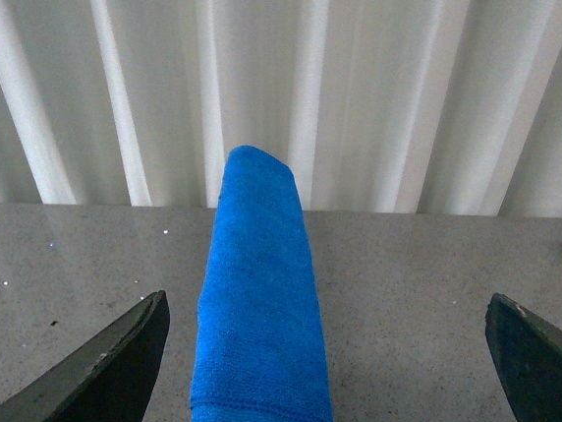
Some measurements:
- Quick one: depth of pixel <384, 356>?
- Its depth is about 43.2 centimetres.
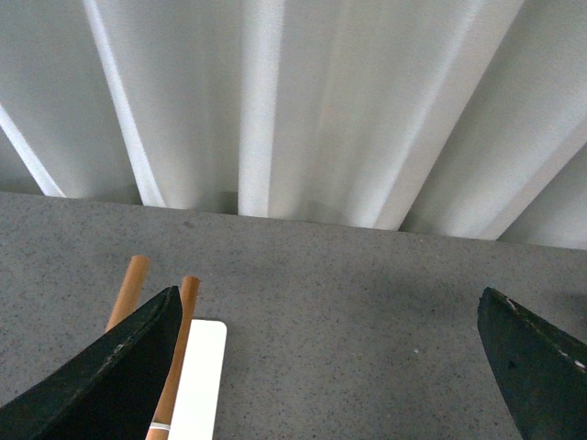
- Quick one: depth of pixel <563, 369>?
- Its depth is about 7.2 centimetres.
